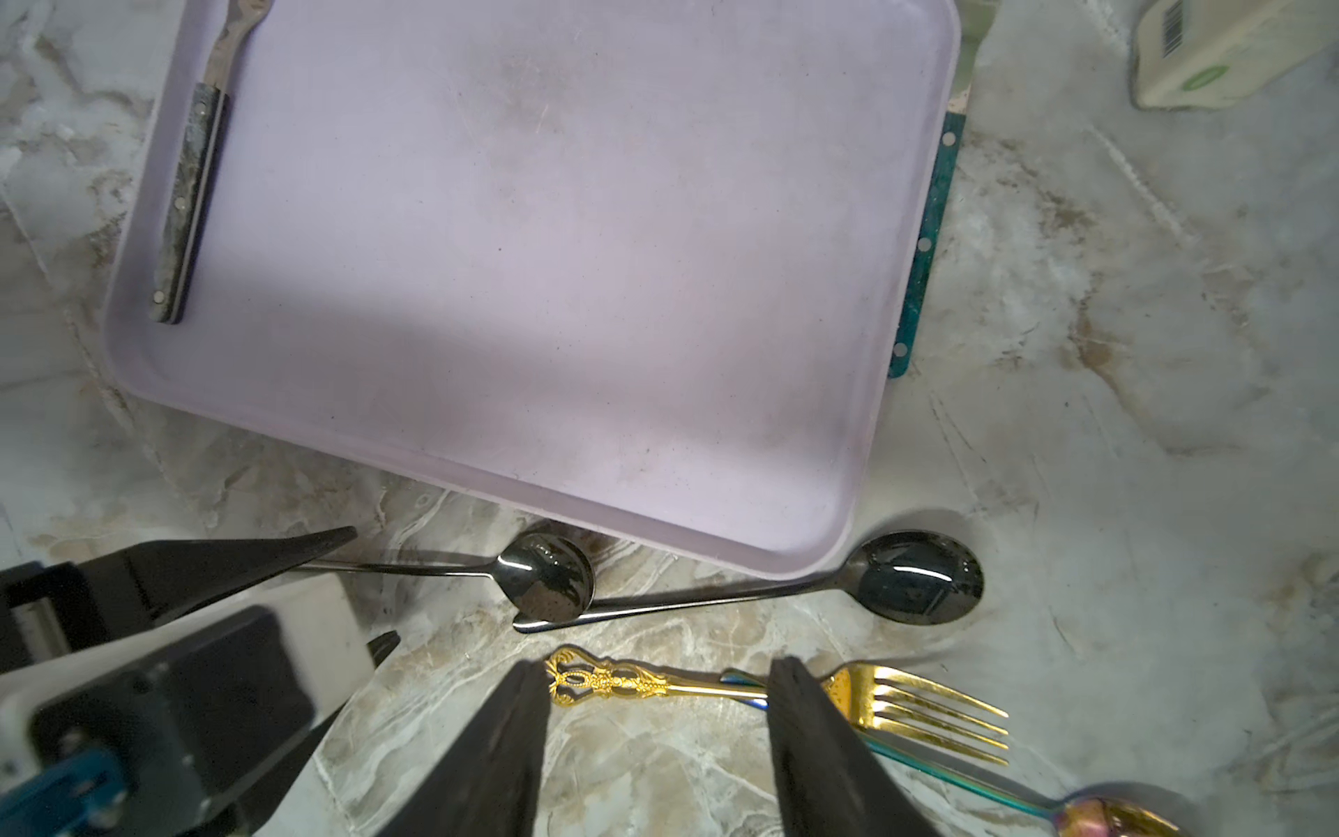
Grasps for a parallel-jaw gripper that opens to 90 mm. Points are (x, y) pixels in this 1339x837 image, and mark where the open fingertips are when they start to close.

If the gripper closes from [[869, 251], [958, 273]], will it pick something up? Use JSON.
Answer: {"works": true}

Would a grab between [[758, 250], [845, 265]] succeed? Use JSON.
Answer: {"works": false, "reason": "misses"}

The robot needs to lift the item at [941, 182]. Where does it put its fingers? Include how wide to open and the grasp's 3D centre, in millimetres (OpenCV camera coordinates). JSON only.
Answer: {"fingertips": [[877, 246], [953, 263]], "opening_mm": 35, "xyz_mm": [119, -71, 219]}

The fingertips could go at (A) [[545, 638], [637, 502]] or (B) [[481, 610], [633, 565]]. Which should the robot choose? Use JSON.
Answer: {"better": "B", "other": "slips"}

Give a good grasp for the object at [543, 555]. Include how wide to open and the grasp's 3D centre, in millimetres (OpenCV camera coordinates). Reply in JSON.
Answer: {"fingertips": [[539, 507], [559, 640]], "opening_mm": 60, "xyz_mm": [-53, 70, 225]}

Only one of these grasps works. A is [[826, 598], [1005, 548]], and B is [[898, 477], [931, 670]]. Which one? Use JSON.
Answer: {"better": "B", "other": "slips"}

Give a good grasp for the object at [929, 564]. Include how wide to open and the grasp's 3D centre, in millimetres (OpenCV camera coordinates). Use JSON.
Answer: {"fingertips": [[893, 506], [909, 644]], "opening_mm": 58, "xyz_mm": [110, 67, 213]}

